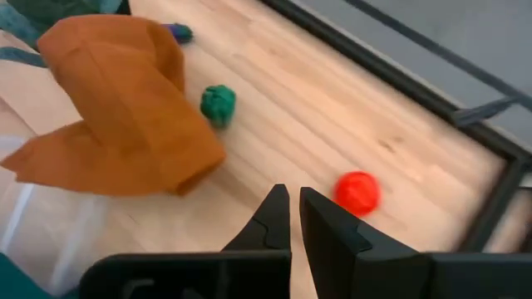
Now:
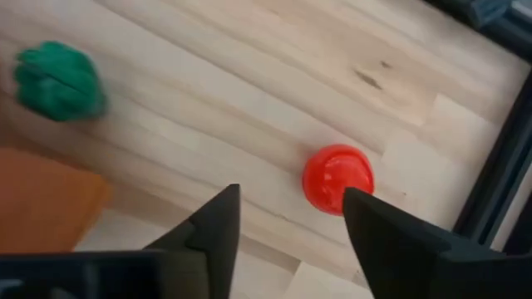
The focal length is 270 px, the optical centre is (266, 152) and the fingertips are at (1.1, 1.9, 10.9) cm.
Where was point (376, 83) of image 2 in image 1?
[392, 148]
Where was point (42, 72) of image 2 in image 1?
[218, 95]
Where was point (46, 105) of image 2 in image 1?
[213, 109]
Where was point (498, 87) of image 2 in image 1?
[479, 170]
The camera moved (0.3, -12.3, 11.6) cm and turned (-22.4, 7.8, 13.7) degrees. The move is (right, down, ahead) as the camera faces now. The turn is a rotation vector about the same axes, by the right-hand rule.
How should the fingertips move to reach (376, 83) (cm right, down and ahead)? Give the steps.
Same point in image 1: (392, 148)
Lens distortion: small
Corrected for the turn = (392, 148) rotated by (22.4, -7.8, -13.7) degrees = (343, 12)
Disparity in y = 12 - 83 = -71 px
Pixels from centre = 12 - 152 = -140 px
Depth = (focal length * move down - pixels from centre * move ahead) / disparity = (270 * (-12.3) - (-140) * 11.6) / (-71) = (-3321 - (-1624)) / (-71) = -1697 / (-71) = 23.9 cm
Right of the camera: about 9.9 cm
Down from the camera: about -6.2 cm
From the fingertips = (right, down, depth) - fingertips = (9.9, -6.2, 23.9) - (1.1, 1.9, 10.9) = (8.8, -8.1, 13.0) cm
Is that point where the fingertips would close? no
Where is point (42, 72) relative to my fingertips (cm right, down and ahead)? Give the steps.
Same point in image 1: (218, 95)
Lens distortion: small
Corrected for the turn = (218, 95) rotated by (22.4, -7.8, -13.7) degrees = (137, -14)
Disparity in x = 137 - 42 = 95 px
Pixels from centre = 137 - 266 = -129 px
Depth = (focal length * move right - pixels from centre * move ahead) / disparity = (270 * 0.3 - (-129) * 11.6) / 95 = (81 - (-1496.4)) / 95 = 1577.4 / 95 = 16.6 cm
Right of the camera: about -13.9 cm
Down from the camera: about -5.0 cm
From the fingertips = (right, down, depth) - fingertips = (-13.9, -5.0, 16.6) - (1.1, 1.9, 10.9) = (-15.0, -6.9, 5.7) cm
Is that point where the fingertips would close? no
